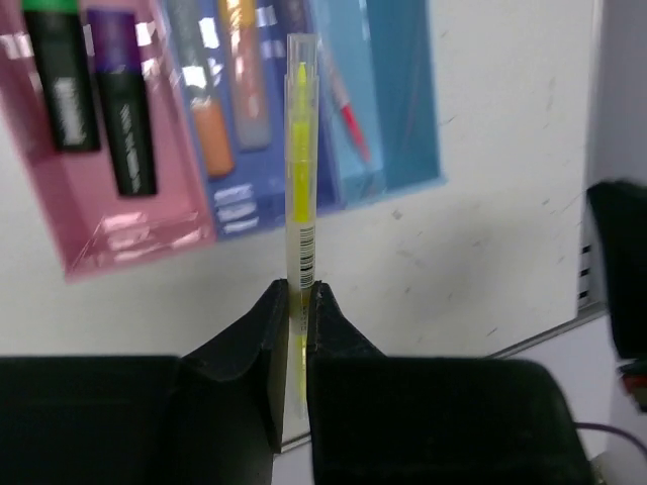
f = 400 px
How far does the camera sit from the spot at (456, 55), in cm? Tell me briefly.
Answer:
Measured from the camera, the spot at (456, 55) is 32.2cm away.
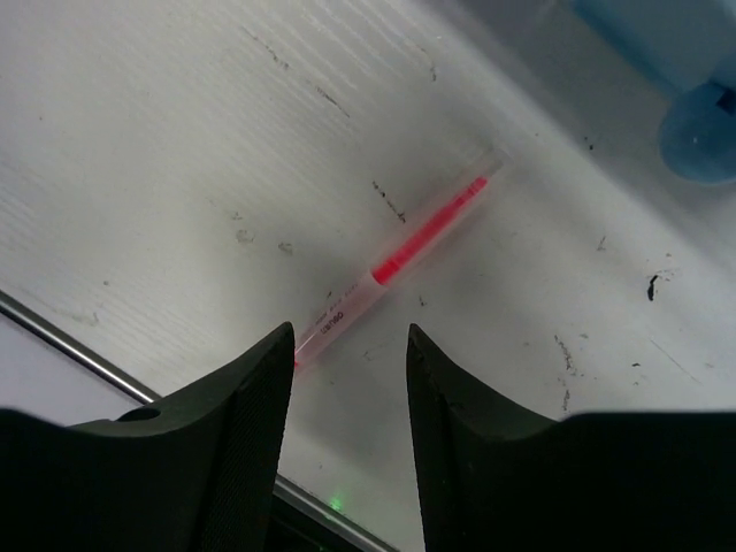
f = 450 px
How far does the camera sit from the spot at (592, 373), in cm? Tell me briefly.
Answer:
Measured from the camera, the spot at (592, 373) is 15.7cm away.
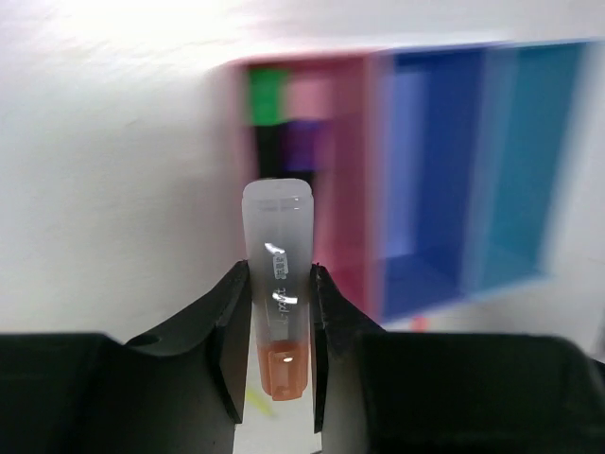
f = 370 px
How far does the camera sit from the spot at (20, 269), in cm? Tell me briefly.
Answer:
Measured from the camera, the spot at (20, 269) is 23.2cm away.
